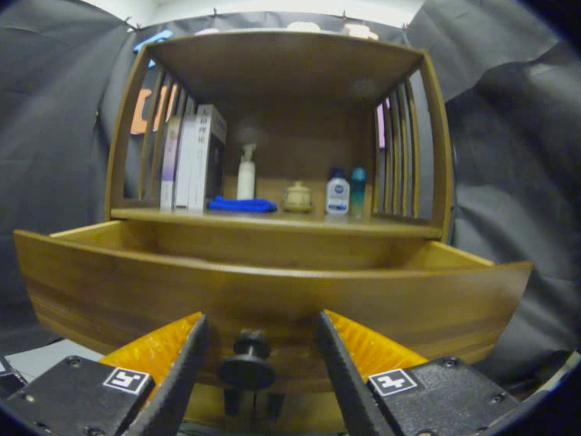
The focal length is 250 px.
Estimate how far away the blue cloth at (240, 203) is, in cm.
55.3
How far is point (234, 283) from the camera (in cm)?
15.5
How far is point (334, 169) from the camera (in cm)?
65.2
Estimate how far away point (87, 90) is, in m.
0.863
